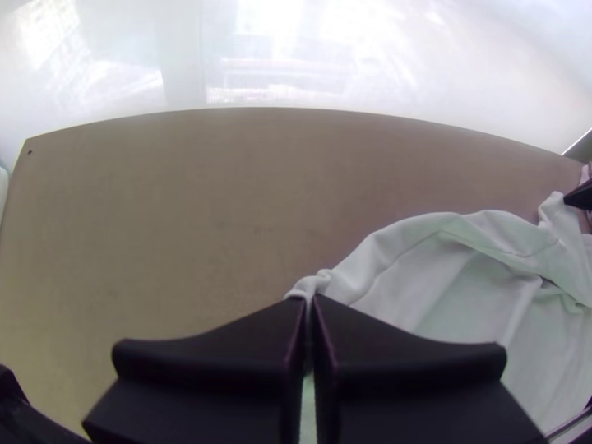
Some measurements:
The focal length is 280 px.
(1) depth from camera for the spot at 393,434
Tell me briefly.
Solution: The spot at 393,434 appears at a camera distance of 3.0 cm.
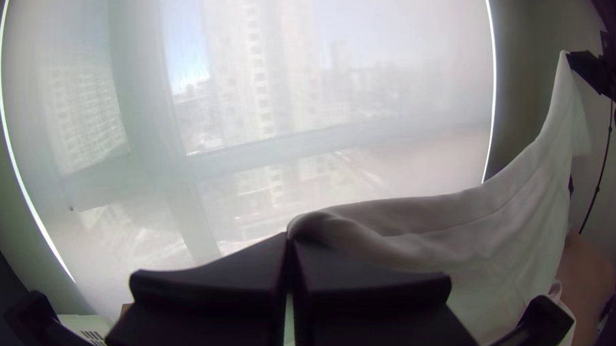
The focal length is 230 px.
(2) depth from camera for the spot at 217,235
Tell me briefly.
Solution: The spot at 217,235 appears at a camera distance of 60.2 cm.
